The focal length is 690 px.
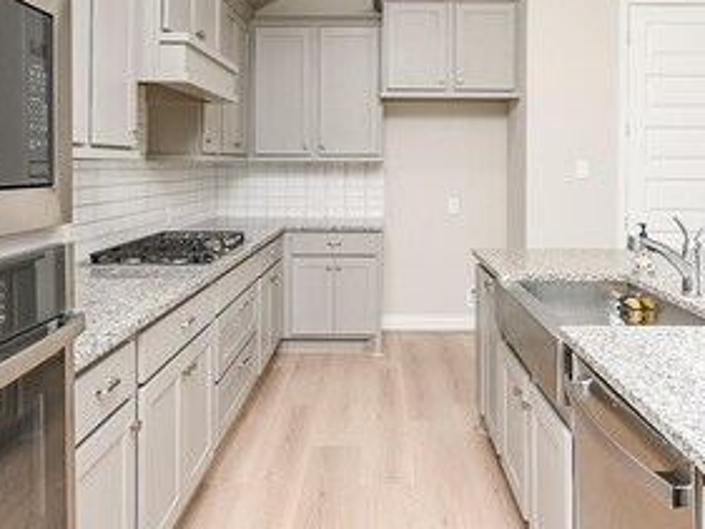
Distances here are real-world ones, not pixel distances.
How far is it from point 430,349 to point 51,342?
4051mm

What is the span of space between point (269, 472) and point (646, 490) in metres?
2.09

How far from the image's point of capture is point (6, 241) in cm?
98

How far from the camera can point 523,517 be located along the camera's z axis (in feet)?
8.27

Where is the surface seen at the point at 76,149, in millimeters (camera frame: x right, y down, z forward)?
(-848, -369, 2152)

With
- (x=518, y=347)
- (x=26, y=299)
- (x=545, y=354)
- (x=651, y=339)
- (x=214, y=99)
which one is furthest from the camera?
(x=214, y=99)

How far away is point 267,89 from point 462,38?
145 centimetres

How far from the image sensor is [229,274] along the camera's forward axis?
3131 mm

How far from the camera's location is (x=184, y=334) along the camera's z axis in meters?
2.43

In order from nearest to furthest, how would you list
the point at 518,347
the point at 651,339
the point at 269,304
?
the point at 651,339 < the point at 518,347 < the point at 269,304

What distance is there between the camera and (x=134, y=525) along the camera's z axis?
2.03 meters

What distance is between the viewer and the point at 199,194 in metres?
4.76

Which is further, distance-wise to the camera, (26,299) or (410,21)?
(410,21)

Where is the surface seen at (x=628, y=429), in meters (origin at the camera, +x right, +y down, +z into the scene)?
(0.52, 0.30, 1.33)

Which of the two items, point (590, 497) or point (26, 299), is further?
point (590, 497)

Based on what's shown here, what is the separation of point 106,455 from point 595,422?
113 cm

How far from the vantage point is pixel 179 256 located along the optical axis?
9.64ft

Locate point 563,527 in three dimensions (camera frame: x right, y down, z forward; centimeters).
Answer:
(56, 68, 193)

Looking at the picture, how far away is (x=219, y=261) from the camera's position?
2.93m

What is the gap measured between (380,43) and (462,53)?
60cm

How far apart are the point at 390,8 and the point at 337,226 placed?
1.58 metres

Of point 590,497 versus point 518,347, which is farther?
point 518,347

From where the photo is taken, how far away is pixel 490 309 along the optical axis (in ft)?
9.80
